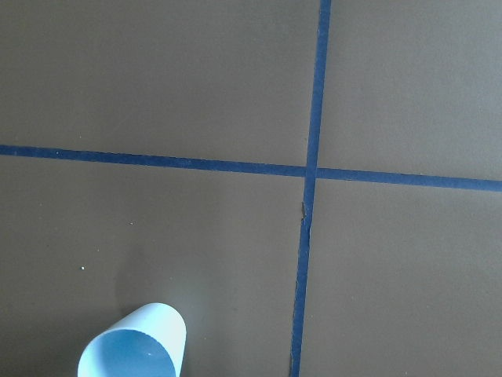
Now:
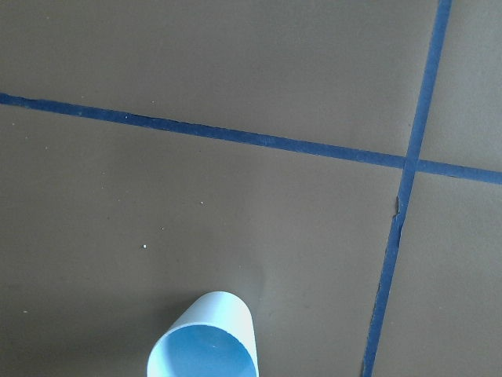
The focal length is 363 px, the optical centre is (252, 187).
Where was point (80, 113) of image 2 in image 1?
[15, 152]
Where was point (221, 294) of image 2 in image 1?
[155, 305]
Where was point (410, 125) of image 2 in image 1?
[306, 139]
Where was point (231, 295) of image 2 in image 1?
[165, 305]
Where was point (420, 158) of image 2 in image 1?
[318, 166]
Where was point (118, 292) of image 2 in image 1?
[61, 313]
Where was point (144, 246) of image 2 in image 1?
[82, 268]
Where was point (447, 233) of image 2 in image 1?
[350, 230]
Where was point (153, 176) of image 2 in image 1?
[85, 203]
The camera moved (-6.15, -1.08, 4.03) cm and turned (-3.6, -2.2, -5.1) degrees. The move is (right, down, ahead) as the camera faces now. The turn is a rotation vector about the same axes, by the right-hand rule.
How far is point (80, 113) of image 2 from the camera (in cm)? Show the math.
Same point in image 1: (15, 152)
Lens distortion: small
With the camera's turn undone = (15, 152) rotated by (3.6, 2.2, 5.1) degrees = (37, 110)
Parallax in x = 37 - 80 = -43 px
Pixels from centre = 37 - 252 = -215 px
Depth = (focal length × move right - pixels from centre × move ahead) / parallax = (363 × (-6.15) - (-215) × 4.03) / (-43) = (-2232.45 - (-866.45)) / (-43) = -1366 / (-43) = 31.8 cm
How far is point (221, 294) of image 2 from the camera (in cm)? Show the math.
Same point in image 1: (155, 305)
Lens distortion: small
With the camera's turn undone = (155, 305) rotated by (3.6, 2.2, 5.1) degrees = (163, 271)
Parallax in x = 163 - 221 = -58 px
Pixels from centre = 163 - 252 = -89 px
Depth = (focal length × move right - pixels from centre × move ahead) / parallax = (363 × (-6.15) - (-89) × 4.03) / (-58) = (-2232.45 - (-358.67)) / (-58) = -1873.78 / (-58) = 32.3 cm
